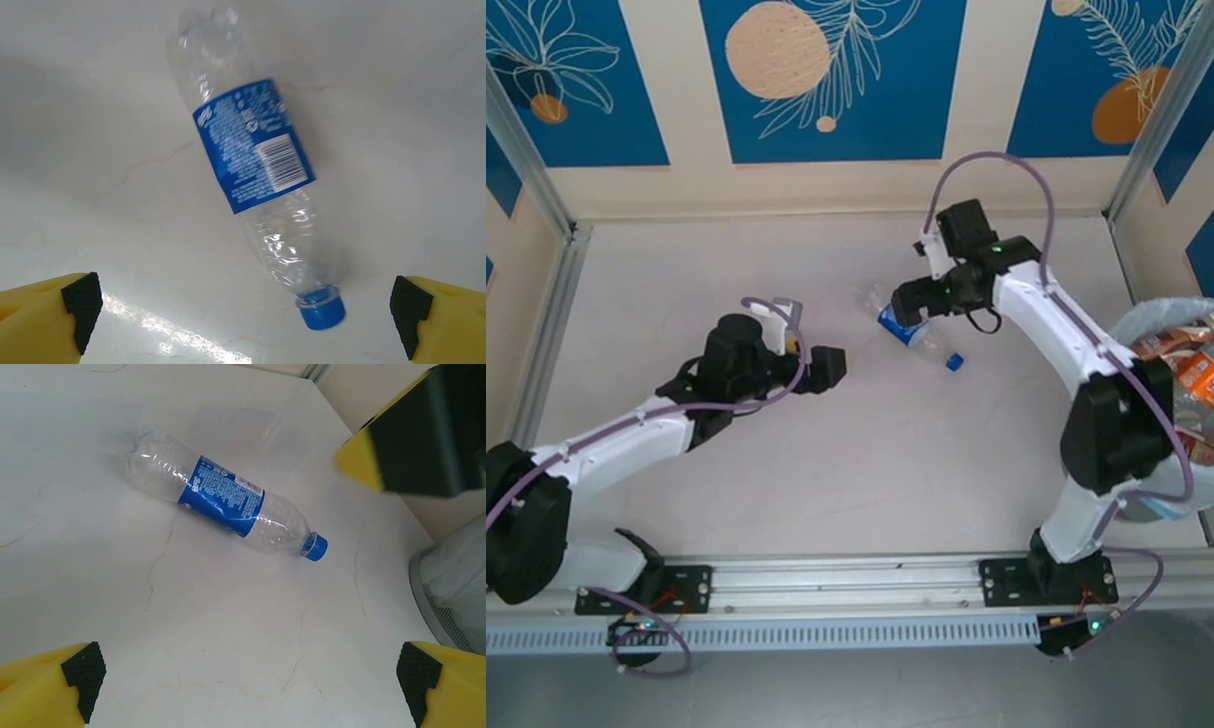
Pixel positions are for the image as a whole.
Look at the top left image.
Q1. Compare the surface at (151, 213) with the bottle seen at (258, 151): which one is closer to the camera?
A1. bottle seen at (258, 151)

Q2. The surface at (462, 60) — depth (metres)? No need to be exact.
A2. 0.23

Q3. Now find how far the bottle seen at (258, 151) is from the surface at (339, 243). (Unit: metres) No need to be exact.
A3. 0.11

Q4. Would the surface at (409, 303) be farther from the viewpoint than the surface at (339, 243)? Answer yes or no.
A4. No

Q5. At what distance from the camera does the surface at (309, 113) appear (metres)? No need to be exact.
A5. 0.24

